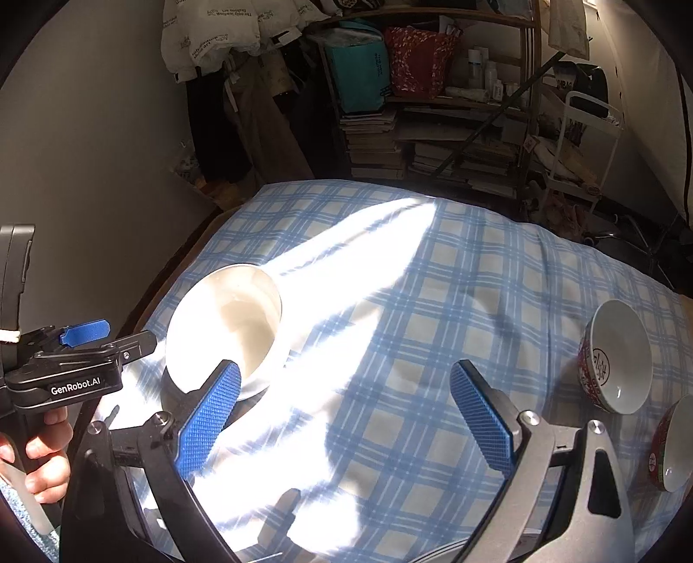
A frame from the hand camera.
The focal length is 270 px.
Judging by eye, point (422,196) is 37.8 cm from the camera.
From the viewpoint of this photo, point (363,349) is 24.7 cm away.
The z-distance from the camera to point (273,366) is 20.1 cm.
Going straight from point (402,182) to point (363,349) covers 85.9 cm.
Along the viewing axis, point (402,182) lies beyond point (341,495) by 77.2 cm.
